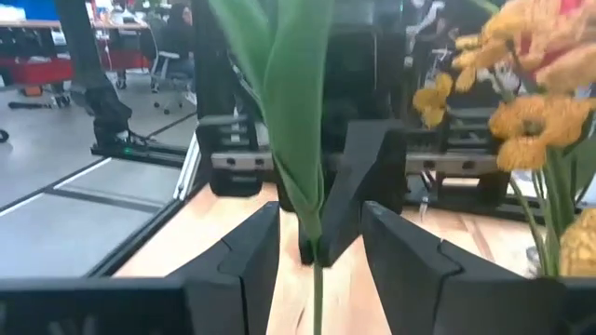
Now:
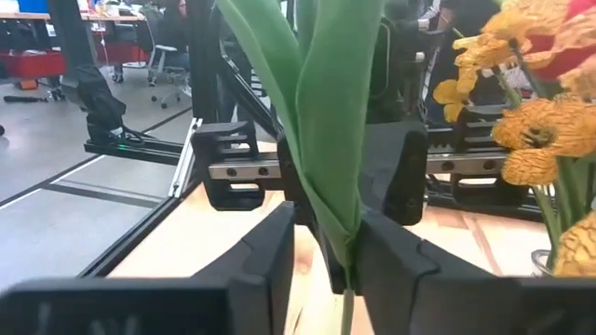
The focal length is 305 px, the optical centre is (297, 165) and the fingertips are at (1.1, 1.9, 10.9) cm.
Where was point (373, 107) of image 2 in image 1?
[362, 107]
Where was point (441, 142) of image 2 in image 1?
[424, 141]
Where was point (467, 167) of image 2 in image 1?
[447, 166]
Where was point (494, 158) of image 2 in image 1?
[472, 159]
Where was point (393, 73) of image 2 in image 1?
[382, 77]
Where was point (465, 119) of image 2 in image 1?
[448, 121]
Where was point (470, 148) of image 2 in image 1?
[450, 148]
